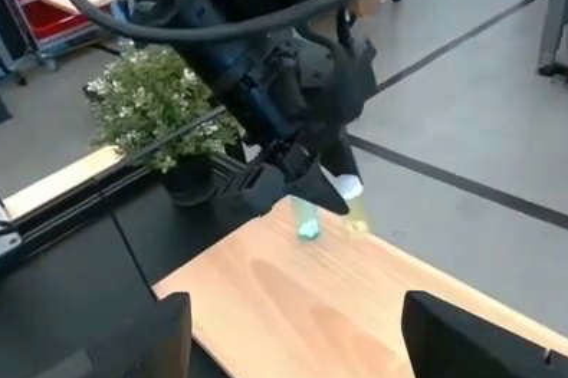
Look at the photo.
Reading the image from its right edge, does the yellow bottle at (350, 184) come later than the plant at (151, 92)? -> no
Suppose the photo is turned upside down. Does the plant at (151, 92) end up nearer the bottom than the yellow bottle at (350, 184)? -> yes
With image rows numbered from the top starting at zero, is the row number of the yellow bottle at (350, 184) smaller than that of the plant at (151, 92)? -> no
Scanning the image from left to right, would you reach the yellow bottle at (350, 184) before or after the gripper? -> after
